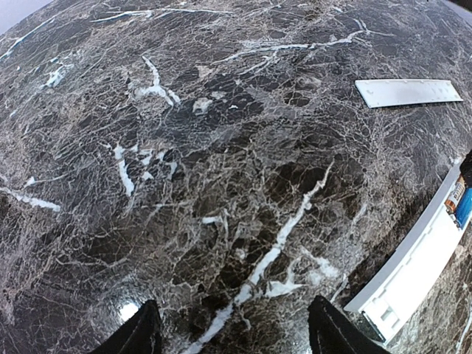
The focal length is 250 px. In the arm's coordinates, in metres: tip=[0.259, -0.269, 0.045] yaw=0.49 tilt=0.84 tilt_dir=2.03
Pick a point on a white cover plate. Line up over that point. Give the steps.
White cover plate: at (414, 91)
Going straight down, the gripper lands at: (233, 306)
Offset right in the picture ~ 0.173 m
Offset up in the picture ~ 0.159 m
Picture right, in the arm's axes = (cos(yaw), sin(yaw)) = (cos(0.49), sin(0.49)) = (0.882, 0.471)
Picture up, in the arm's axes = (-sin(yaw), cos(yaw)) = (-0.471, 0.882)
Move = offset right * picture right + offset up * picture up = 0.173 * (0.882, 0.471) + 0.159 * (-0.471, 0.882) = (0.078, 0.222) m
New position = tip + move = (0.259, -0.269) + (0.078, 0.222) = (0.337, -0.047) m
Length of the move = sqrt(0.078**2 + 0.222**2) = 0.235 m
Lined up before moving (within 0.02 m)? 0.235 >= 0.02, so no
